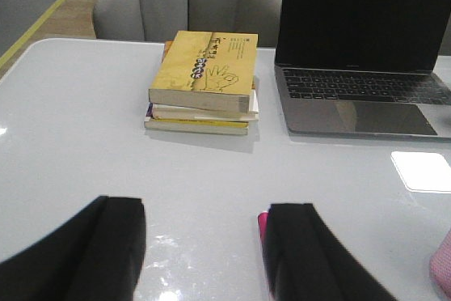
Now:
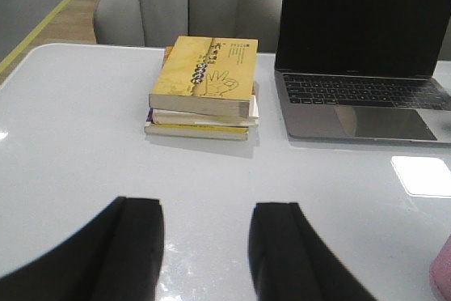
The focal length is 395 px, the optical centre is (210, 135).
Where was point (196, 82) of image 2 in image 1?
[196, 76]
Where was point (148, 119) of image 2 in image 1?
[148, 114]
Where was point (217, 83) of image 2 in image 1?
[217, 78]
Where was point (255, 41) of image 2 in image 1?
[255, 36]
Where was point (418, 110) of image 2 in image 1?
[418, 105]
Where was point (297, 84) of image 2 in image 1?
[297, 79]
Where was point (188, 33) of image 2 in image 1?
[188, 28]
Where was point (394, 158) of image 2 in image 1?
[393, 153]
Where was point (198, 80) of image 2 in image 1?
[198, 75]
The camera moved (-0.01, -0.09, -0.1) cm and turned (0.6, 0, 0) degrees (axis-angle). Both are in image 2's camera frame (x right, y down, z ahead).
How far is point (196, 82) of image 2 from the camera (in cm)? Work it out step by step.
In image 1: (196, 76)
Lens distortion: small
With the camera's turn undone = (196, 76) rotated by (-0.6, 0, 0) degrees = (196, 80)
Shift in y = 80 − 82 = -2 px, too small to triangulate
Estimated depth ≈ 59.0 cm
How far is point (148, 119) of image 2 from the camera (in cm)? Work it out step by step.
In image 1: (148, 114)
Lens distortion: small
With the camera's turn undone = (148, 114) rotated by (-0.6, 0, 0) degrees = (148, 118)
Shift in y = 118 − 119 = -1 px, too small to triangulate
Estimated depth ≈ 59.1 cm
